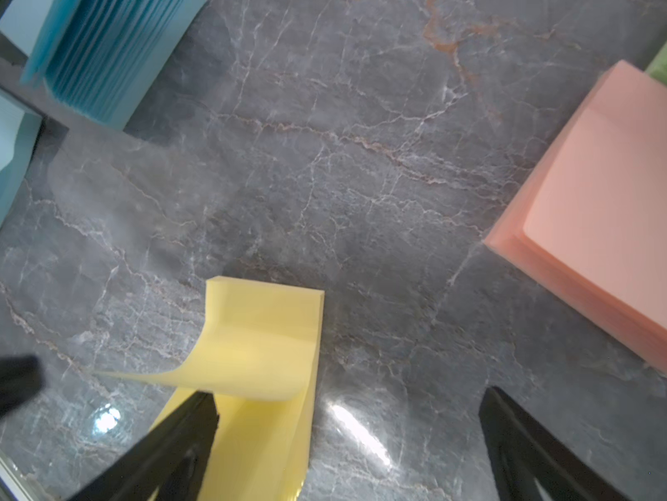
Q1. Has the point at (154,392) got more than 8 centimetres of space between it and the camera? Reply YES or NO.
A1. YES

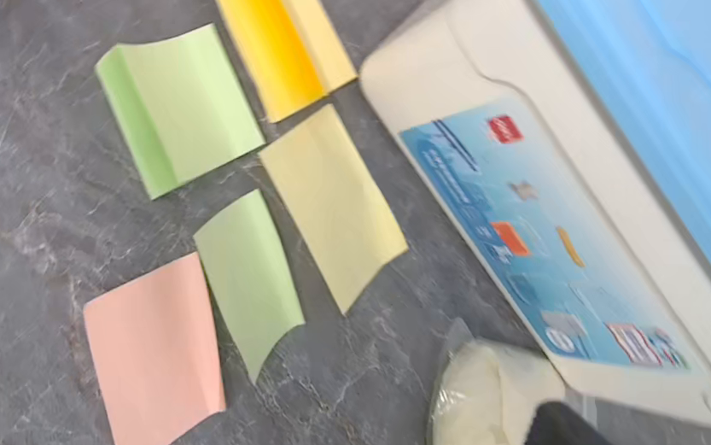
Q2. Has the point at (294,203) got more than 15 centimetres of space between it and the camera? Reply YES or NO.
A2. YES

